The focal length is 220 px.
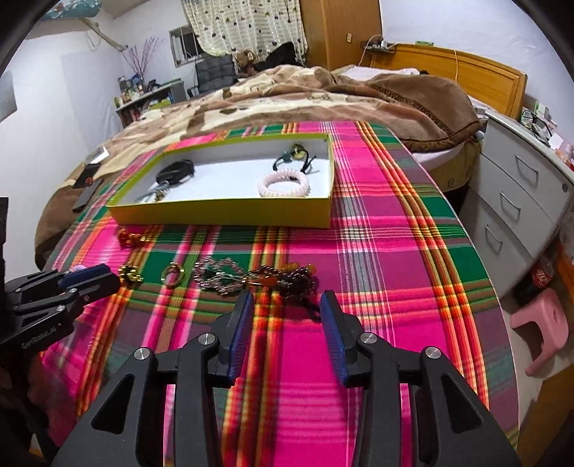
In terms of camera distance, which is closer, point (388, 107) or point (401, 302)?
point (401, 302)

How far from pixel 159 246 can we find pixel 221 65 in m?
2.586

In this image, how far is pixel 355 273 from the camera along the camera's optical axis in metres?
0.158

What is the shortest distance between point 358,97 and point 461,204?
0.614 m

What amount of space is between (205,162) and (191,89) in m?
2.424

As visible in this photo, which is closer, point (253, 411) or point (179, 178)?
point (253, 411)

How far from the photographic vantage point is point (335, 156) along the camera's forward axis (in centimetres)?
28.8

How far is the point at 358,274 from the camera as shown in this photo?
6.22 inches

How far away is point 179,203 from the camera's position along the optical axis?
0.196m

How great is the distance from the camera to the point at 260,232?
7.86 inches

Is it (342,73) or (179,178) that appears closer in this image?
(179,178)

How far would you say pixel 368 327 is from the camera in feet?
0.423

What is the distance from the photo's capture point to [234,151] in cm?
30.6

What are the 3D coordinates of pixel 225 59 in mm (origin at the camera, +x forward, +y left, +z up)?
(1759, 669, 2003)

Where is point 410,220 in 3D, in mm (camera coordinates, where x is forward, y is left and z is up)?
(189, -121, 20)

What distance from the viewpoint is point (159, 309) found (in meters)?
0.153

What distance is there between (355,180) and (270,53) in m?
2.626
